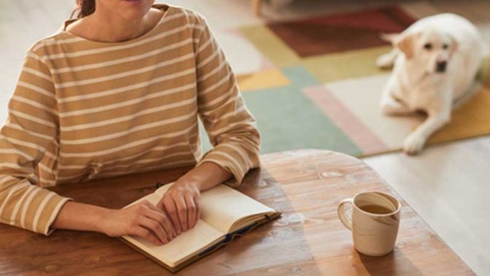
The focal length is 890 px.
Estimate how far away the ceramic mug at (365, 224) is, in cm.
136.0
